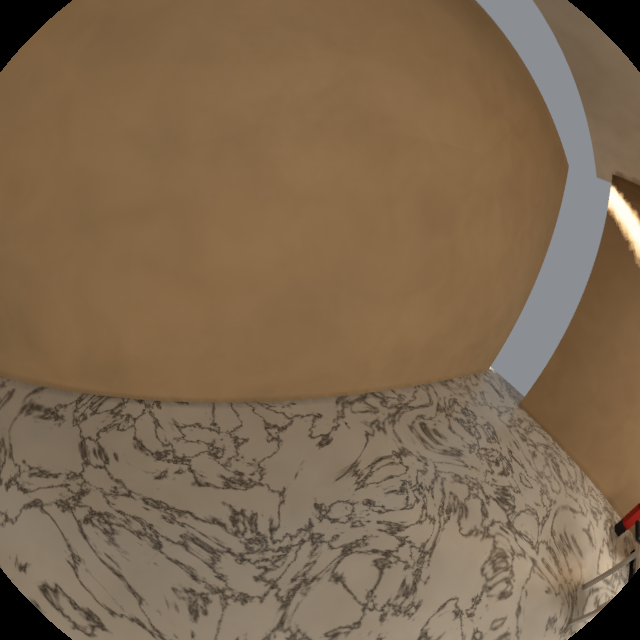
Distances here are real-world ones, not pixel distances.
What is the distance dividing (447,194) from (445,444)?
1.594m

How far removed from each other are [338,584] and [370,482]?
56.2cm

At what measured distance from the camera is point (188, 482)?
2.446 feet

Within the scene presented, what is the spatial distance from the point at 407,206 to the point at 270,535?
1.560 m

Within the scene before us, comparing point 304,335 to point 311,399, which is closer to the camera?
point 304,335

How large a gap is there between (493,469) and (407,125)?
2.185 m

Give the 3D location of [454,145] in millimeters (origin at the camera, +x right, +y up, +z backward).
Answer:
(732, 950, -945)

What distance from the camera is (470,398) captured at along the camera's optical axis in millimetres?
2033

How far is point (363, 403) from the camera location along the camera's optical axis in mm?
1585

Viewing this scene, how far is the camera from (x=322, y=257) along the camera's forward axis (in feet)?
3.357

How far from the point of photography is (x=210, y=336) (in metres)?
0.997

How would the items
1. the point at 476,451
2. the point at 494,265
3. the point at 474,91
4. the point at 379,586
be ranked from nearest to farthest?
the point at 379,586, the point at 474,91, the point at 476,451, the point at 494,265

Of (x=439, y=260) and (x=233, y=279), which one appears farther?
(x=439, y=260)

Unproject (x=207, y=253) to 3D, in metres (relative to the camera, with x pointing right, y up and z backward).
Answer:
(-0.420, 0.248, -0.822)

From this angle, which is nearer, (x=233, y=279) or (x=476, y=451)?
(x=233, y=279)

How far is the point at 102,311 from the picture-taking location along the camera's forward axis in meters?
0.722

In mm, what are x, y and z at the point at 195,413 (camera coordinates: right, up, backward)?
(-639, -480, -1077)

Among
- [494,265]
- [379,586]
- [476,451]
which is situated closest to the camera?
[379,586]

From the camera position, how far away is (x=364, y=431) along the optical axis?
1348 mm

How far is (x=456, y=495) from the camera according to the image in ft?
3.278

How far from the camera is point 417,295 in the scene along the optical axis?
4.554 feet

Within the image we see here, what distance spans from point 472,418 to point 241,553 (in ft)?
6.585

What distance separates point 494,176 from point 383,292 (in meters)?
1.192
